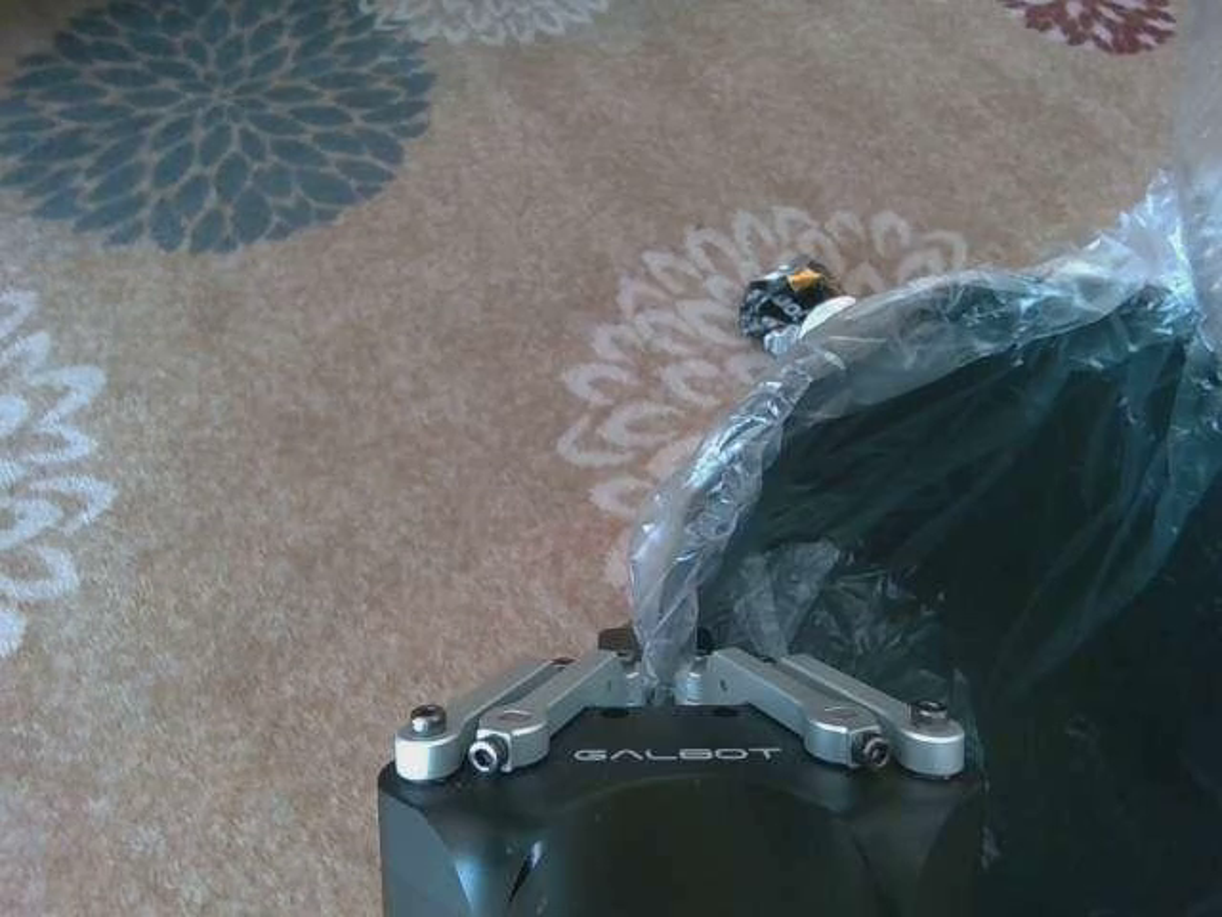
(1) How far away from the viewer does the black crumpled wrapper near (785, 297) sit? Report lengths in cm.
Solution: 57.6 cm.
